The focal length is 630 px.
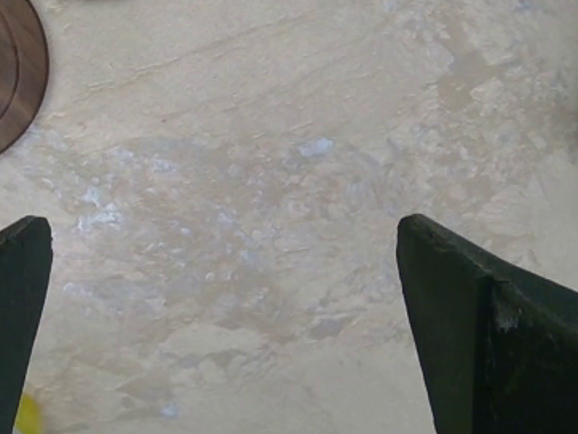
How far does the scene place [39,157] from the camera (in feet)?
0.813

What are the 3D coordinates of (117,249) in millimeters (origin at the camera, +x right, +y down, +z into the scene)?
(-77, 14, 276)

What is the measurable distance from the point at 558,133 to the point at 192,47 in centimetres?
19.5

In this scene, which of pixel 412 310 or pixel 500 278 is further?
pixel 412 310

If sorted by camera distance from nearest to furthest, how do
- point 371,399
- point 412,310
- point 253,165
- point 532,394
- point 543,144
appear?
point 532,394
point 412,310
point 253,165
point 543,144
point 371,399

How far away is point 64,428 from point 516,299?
0.873 feet

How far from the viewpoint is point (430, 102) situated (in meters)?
0.299

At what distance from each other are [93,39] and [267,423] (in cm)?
21.8

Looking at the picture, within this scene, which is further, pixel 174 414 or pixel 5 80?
pixel 174 414

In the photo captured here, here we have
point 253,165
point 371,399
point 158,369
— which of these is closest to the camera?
point 253,165

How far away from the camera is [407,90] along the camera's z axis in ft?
0.959

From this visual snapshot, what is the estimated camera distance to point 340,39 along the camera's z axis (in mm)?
272

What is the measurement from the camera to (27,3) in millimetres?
219

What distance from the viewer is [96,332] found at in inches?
11.35

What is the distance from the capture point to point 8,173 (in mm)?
246

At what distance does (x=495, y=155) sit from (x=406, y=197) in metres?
0.051

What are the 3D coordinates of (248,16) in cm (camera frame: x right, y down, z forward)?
(-1.7, -8.3, 25.4)

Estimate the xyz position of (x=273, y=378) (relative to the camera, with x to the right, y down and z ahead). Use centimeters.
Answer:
(-0.9, 8.3, 33.3)

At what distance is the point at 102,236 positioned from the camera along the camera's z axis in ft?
0.889

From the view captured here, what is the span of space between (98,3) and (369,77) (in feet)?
0.404

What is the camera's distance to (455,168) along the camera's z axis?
0.318 meters

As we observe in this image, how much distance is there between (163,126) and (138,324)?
9.6 centimetres

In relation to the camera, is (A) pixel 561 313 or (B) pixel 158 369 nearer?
(A) pixel 561 313
